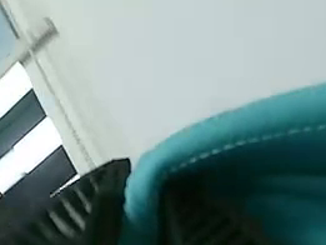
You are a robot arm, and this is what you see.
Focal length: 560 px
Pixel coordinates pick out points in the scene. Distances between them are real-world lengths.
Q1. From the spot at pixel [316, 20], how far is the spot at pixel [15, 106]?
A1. 70.8 cm

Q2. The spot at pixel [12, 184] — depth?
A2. 113.4 cm

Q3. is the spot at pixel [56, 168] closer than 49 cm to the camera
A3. No

